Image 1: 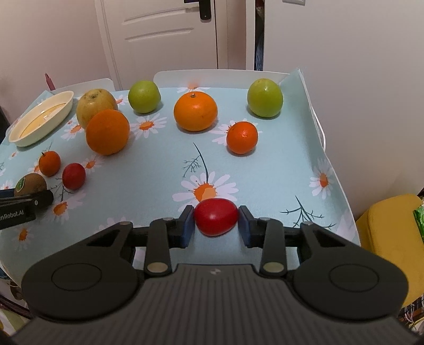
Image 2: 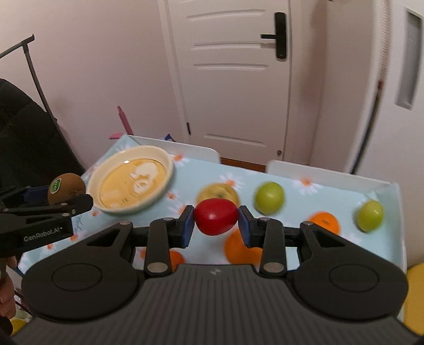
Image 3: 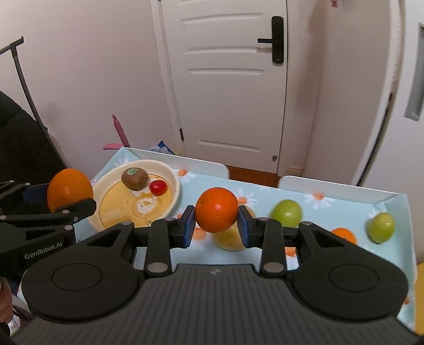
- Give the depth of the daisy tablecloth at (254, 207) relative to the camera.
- approximately 34.5 cm
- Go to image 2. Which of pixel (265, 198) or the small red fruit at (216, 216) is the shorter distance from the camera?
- the small red fruit at (216, 216)
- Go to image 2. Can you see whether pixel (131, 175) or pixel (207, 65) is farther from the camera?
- pixel (207, 65)
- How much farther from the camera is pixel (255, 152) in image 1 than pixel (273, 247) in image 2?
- 15.6 cm
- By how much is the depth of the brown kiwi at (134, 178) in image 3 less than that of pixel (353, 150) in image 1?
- 9.9 cm
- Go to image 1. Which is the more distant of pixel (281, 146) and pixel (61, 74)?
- pixel (61, 74)
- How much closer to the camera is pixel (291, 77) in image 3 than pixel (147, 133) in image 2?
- 26.3 cm
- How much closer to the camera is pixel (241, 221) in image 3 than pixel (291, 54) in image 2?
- 80.4 cm
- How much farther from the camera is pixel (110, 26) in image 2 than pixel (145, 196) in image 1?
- 53.8 cm
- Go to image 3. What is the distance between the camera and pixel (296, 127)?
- approximately 116.9 cm
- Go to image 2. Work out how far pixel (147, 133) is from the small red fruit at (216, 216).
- approximately 122.3 cm
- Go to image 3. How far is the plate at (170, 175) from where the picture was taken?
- approximately 39.3 cm
